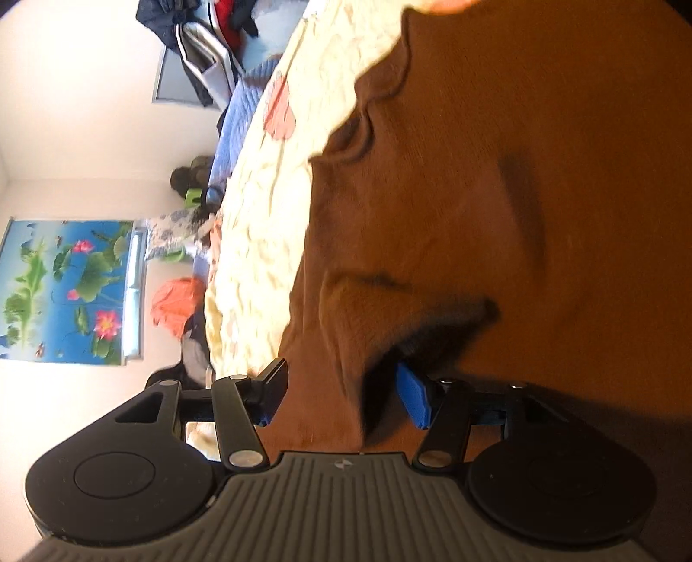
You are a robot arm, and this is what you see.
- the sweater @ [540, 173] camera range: 101mm.
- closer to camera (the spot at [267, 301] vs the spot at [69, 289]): The spot at [267, 301].
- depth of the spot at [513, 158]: 111mm.
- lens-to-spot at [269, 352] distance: 390mm.
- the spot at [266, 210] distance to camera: 404mm.
